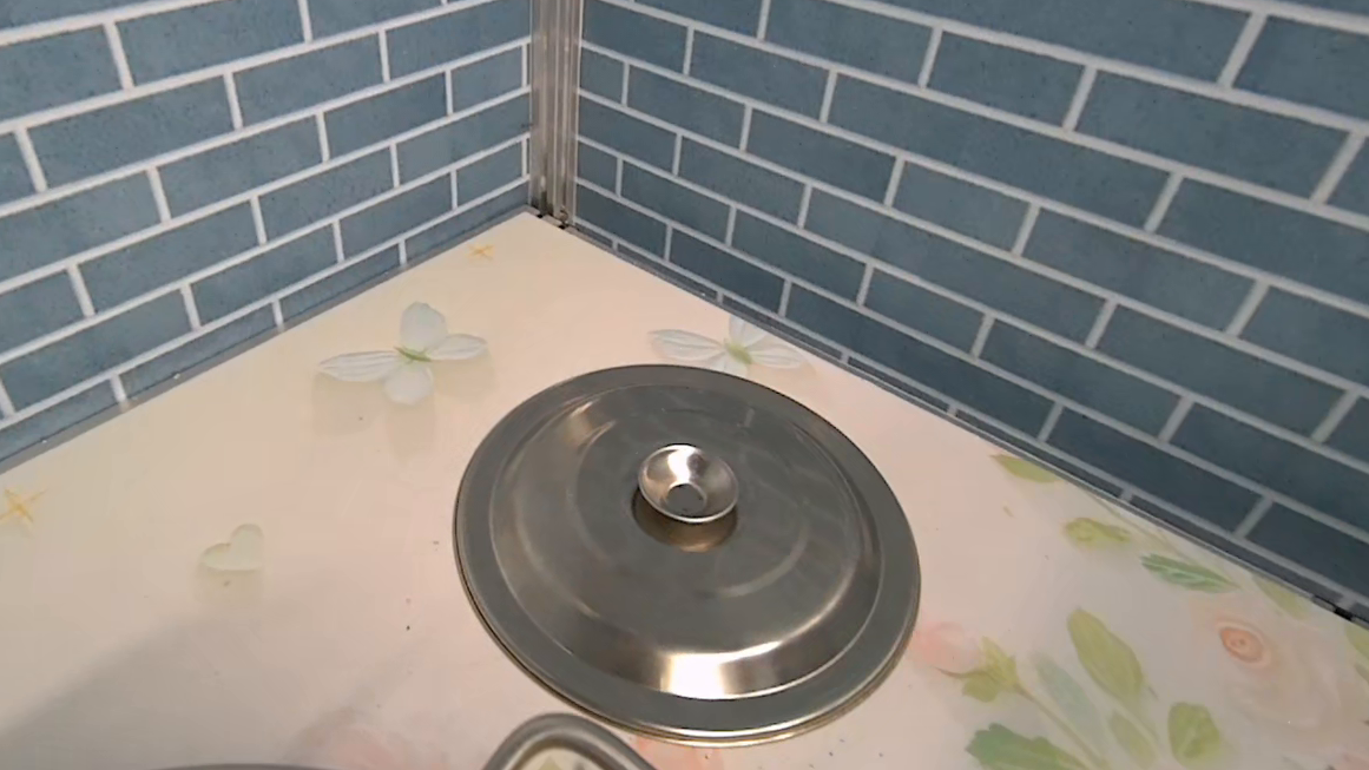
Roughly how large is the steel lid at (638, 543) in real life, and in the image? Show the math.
Physical size ≈ 25.7 cm
Edge pixels: (456, 509), (916, 597)
Size in pixels = √((916 − 456)² + (597 − 509)²) = 468 px
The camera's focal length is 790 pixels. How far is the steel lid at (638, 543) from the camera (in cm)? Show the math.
Depth = focal length × physical size ÷ size in pixels = 790 × 25.7 ÷ 468 = 43.4 cm
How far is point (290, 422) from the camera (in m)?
0.511
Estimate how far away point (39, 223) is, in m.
0.452
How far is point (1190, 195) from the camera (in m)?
0.447
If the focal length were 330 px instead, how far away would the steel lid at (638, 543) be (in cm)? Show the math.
Depth = focal length × physical size ÷ size in pixels = 330 × 25.7 ÷ 468 = 18.1 cm
